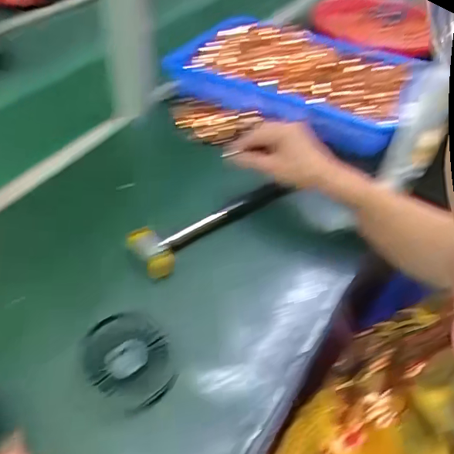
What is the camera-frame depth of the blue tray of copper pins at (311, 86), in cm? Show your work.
Edge pixels: (162, 66), (403, 88)
Physical size across the view ≈ 42.4 cm
Size in pixels = √((403 − 162)² + (88 − 66)²) = 242 px
Focal length ≈ 450 px
Distance = focal length × physical size ÷ size in pixels = 450 × 42.4 ÷ 242 = 78.8 cm
